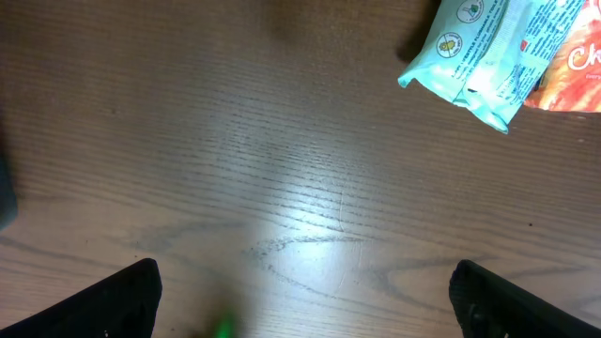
Up or down in the image to point at the green packet at pixel (495, 38)?
A) down B) up
B
camera to the green packet at pixel (495, 38) distance pls
A) 3.6 inches B) 6.4 inches
B
The green packet at pixel (495, 38): left or right of the hand?
A) left B) right
B
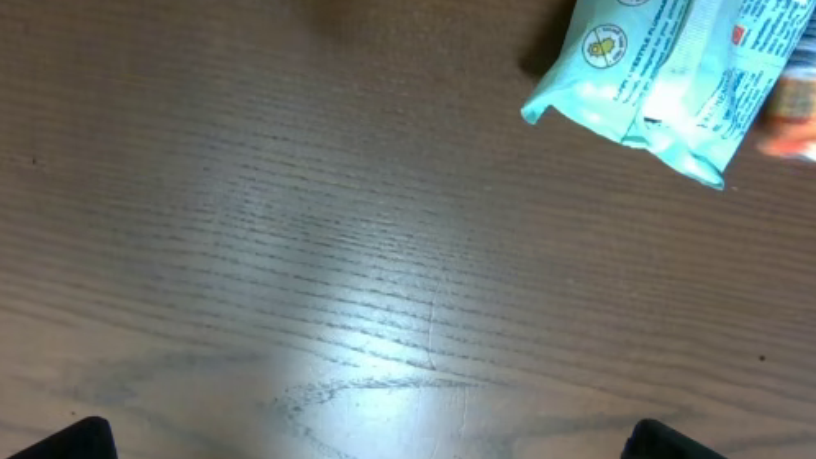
Up or down in the image to point at the green packet at pixel (685, 31)?
A) up B) down
A
camera to the green packet at pixel (685, 31) distance pls
A) 6.4 inches B) 3.6 inches
A
The green packet at pixel (685, 31): left or right of the hand?
A) right B) left
A
